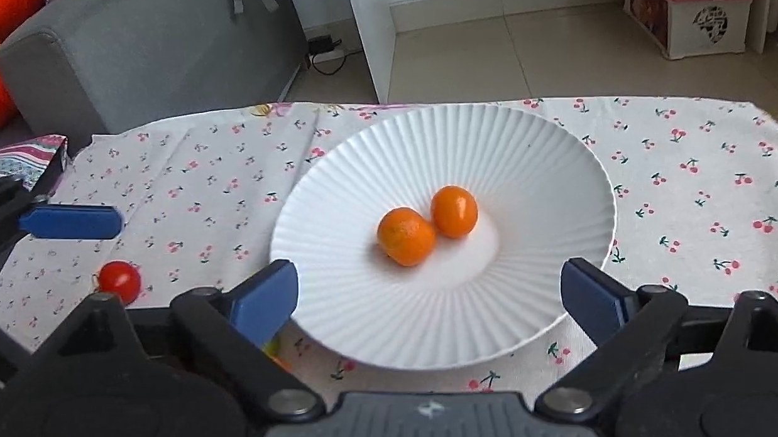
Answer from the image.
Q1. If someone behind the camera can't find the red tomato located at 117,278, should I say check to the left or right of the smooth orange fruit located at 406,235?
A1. left

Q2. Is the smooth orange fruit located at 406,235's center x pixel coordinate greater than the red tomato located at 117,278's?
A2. yes

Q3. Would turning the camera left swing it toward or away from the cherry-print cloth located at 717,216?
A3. away from

